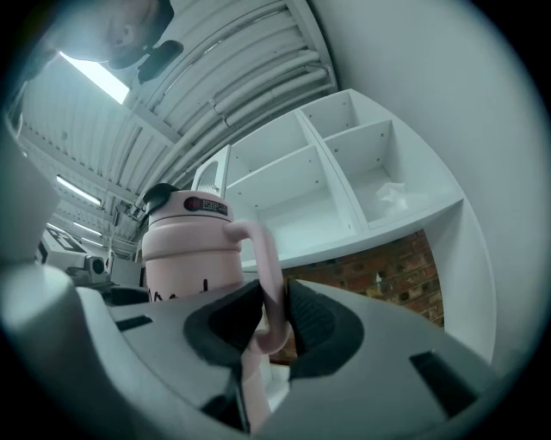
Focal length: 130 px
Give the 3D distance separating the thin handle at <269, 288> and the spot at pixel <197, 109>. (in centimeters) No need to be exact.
183cm
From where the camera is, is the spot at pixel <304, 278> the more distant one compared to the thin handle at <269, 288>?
yes
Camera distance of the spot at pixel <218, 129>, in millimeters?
1040mm
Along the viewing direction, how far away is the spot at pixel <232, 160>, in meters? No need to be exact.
0.63m
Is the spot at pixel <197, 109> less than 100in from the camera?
yes
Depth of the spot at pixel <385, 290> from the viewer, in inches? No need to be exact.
14in
